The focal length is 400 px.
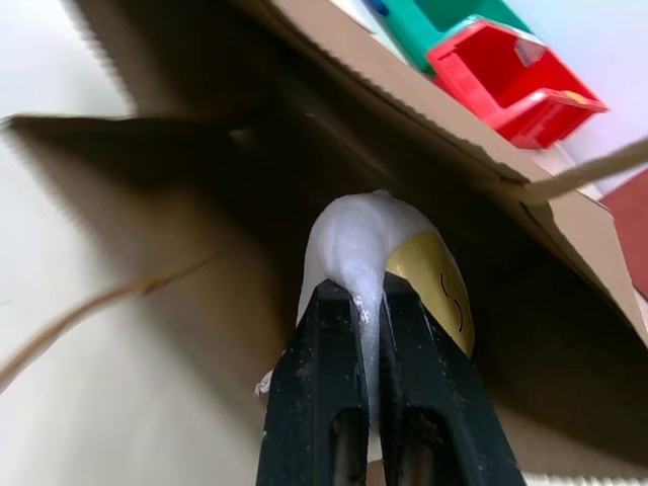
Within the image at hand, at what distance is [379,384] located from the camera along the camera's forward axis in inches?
2.69

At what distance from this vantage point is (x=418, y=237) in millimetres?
111

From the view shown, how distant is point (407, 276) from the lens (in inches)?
3.87

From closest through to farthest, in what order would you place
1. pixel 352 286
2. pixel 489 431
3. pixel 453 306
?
pixel 489 431
pixel 352 286
pixel 453 306

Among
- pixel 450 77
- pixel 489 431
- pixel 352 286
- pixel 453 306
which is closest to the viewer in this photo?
pixel 489 431

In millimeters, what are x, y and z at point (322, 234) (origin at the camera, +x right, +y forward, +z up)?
(1, 96, 2)

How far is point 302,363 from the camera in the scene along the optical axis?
0.063 meters

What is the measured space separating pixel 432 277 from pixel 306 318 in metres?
0.051

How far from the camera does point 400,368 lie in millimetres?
62

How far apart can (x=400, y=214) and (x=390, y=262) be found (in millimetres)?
23

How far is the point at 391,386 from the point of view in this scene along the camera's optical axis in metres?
0.063

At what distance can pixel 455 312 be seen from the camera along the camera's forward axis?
11.8cm

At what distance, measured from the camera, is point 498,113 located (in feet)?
1.126

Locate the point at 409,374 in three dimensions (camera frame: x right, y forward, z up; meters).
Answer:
(0.014, 0.061, -0.020)

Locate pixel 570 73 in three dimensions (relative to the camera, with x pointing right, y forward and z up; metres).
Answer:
(0.284, 0.446, 0.191)

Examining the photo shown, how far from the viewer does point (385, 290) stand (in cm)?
7.7

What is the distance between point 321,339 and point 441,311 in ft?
0.182

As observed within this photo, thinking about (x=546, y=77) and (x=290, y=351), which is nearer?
(x=290, y=351)

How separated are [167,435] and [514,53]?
1.591 feet

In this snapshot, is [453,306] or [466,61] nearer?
[453,306]

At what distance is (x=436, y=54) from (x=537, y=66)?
17.1 centimetres

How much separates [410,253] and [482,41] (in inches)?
14.88

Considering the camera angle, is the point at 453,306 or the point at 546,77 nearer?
the point at 453,306
